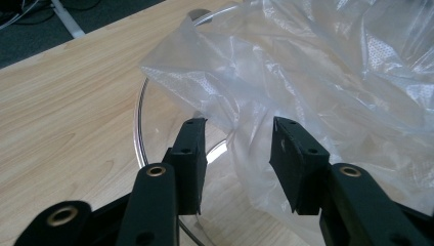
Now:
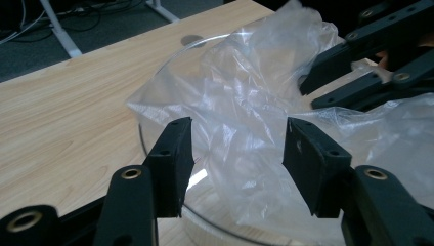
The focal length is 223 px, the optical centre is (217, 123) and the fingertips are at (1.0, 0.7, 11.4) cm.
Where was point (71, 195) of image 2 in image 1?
[76, 192]
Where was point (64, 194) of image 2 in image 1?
[69, 191]
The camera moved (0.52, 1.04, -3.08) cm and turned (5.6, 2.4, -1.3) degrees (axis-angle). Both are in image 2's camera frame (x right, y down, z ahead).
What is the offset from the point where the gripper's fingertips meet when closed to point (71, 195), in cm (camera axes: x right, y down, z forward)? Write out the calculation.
In image 1: (76, 192)
Lens distortion: small
With the camera's turn undone = (76, 192) rotated by (-5.6, -2.4, 1.3) degrees = (55, 216)
Disparity in y = 216 - 195 = 21 px
Pixels from centre = 216 - 123 = 93 px
Depth = (focal length × move down - pixels from centre × move ahead) / disparity = (223 × 1.04 - 93 × (-3.08)) / 21 = (231.92 - (-286.44)) / 21 = 518.36 / 21 = 24.7 cm
Right of the camera ≈ -16.4 cm
Down from the camera ≈ 8.1 cm
Offset = (right, down, depth) - fingertips = (-16.4, 8.1, 24.7) - (1.0, 0.7, 11.4) = (-17.4, 7.4, 13.3) cm
Between the fingers? no
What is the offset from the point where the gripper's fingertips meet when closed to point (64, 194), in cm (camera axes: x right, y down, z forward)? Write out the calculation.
In image 1: (69, 191)
Lens distortion: small
With the camera's turn undone = (69, 191) rotated by (-5.6, -2.4, 1.3) degrees = (48, 214)
Disparity in y = 214 - 194 = 20 px
Pixels from centre = 214 - 123 = 91 px
Depth = (focal length × move down - pixels from centre × move ahead) / disparity = (223 × 1.04 - 91 × (-3.08)) / 20 = (231.92 - (-280.28)) / 20 = 512.2 / 20 = 25.6 cm
Right of the camera = (x - centre x) × depth / focal length = (64 - 217) × 25.6 / 223 = -17.6 cm
Down from the camera = (y - centre y) × depth / focal length = (194 - 123) × 25.6 / 223 = 8.2 cm
Offset = (right, down, depth) - fingertips = (-17.6, 8.2, 25.6) - (1.0, 0.7, 11.4) = (-18.6, 7.5, 14.2) cm
Between the fingers? no
